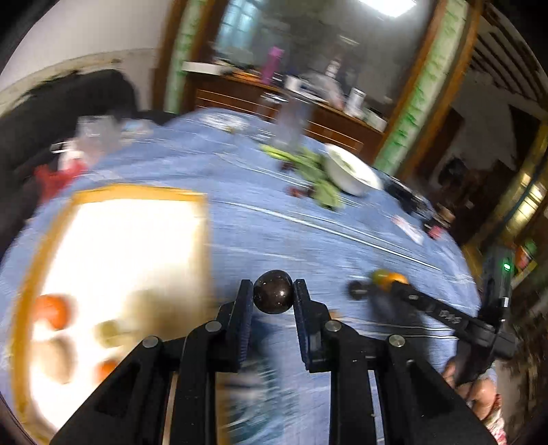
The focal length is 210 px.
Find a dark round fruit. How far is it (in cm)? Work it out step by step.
Location: (273, 288)
Edges: (273, 270), (273, 314)
Size in the image = 314 − 270 = 44 px
True size ≈ 2.8 cm
Distance from the camera = focal length × true size / size in the image = 210 × 2.8 / 44 = 13.4 cm
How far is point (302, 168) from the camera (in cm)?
44.1
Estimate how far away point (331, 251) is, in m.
0.295
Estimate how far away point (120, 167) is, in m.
0.266
